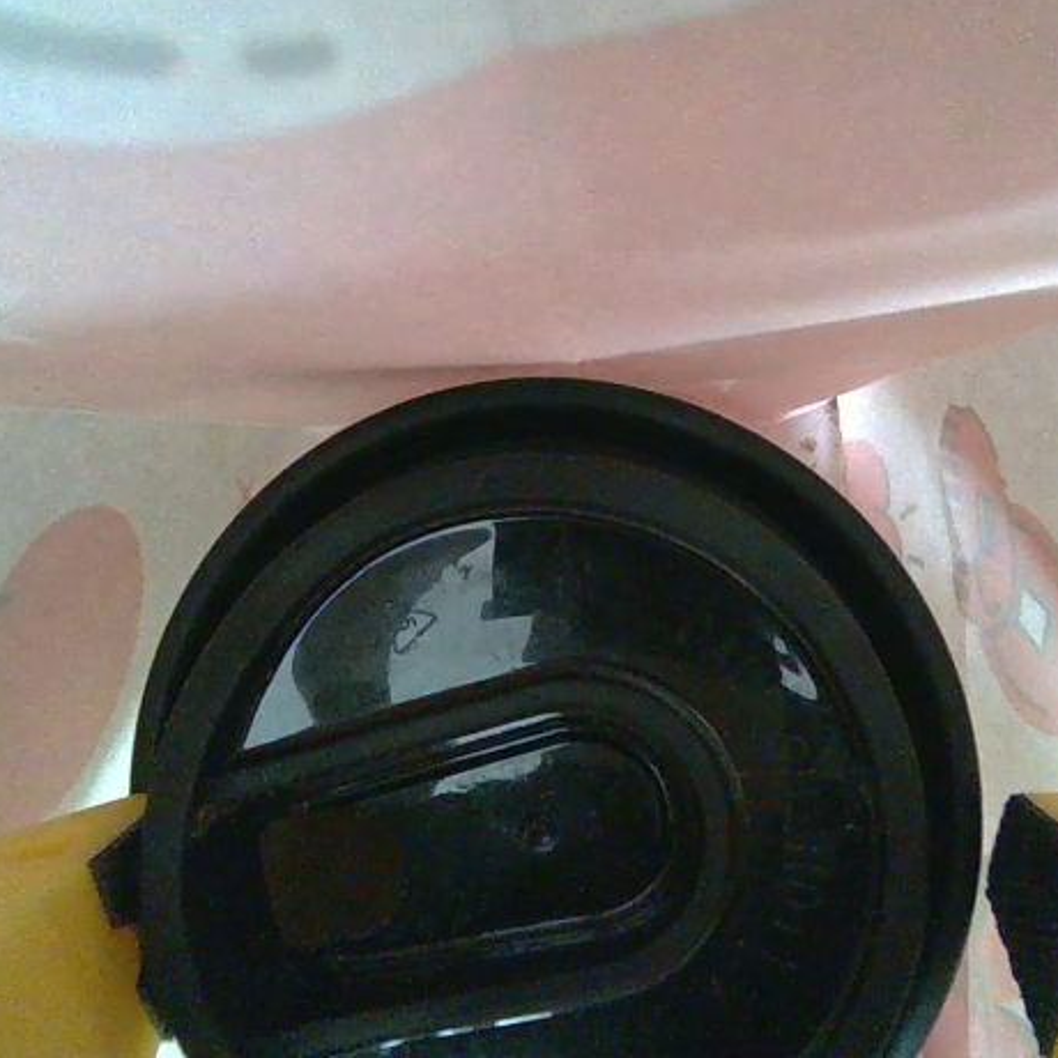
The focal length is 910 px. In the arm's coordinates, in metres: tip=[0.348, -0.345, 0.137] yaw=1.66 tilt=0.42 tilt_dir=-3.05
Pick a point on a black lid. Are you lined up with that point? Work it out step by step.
Black lid: pixel (555, 730)
Going straight down, the gripper lands at: (593, 841)
Offset right in the image: about -0.004 m
Offset up in the image: about 0.013 m
Image right, in the arm's axes = (cos(yaw), sin(yaw)) = (cos(1.66), sin(1.66)) = (-0.089, 0.996)
Image up, in the arm's axes = (-sin(yaw), cos(yaw)) = (-0.996, -0.089)
Move = offset right * image right + offset up * image up = -0.004 * (-0.089, 0.996) + 0.013 * (-0.996, -0.089) = (-0.013, -0.005) m
Goal = tip + move = (0.348, -0.345) + (-0.013, -0.005) = (0.335, -0.350) m
Distance to move = sqrt((-0.013)^2 + (-0.005)^2) = 0.014 m
Lined up (within 0.02 m)? 0.014 < 0.02, so yes
